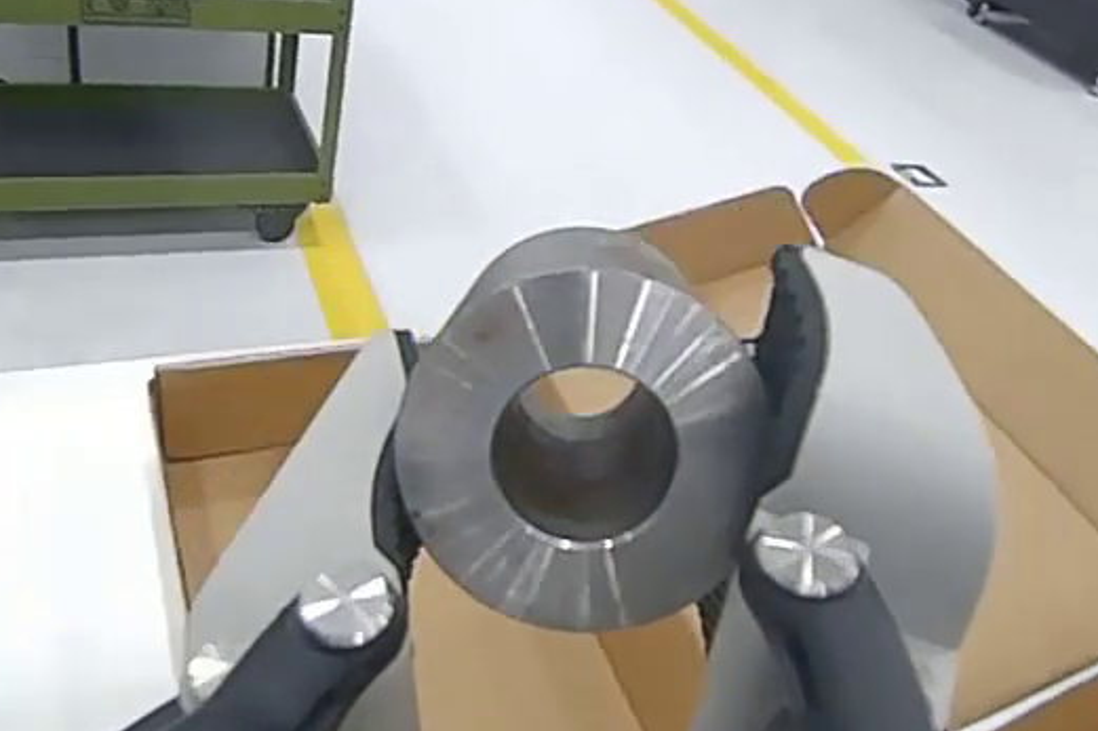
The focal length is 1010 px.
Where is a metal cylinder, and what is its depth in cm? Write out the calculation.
Location: (540, 521)
Opposite edges: (443, 569), (720, 320)
Span in pixels = √((720 − 443)² + (569 − 320)²) = 372 px
Real span ≈ 4.0 cm
Depth = focal length × real span / span in pixels = 1010 × 4.0 / 372 = 10.9 cm
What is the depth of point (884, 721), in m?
0.075
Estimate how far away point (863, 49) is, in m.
2.861
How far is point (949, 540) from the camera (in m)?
0.093
